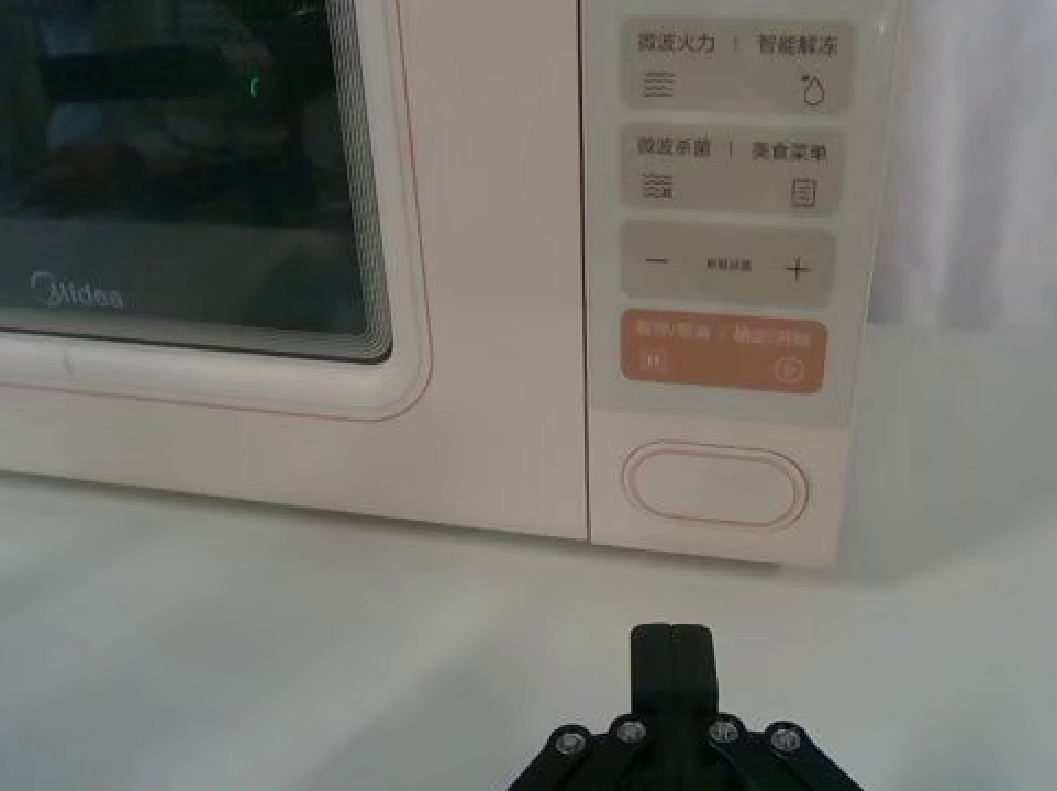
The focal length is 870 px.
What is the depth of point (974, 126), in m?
0.509
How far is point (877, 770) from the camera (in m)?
0.226
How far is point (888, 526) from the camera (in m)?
0.320
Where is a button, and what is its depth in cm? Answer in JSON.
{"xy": [675, 480], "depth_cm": 27.0}
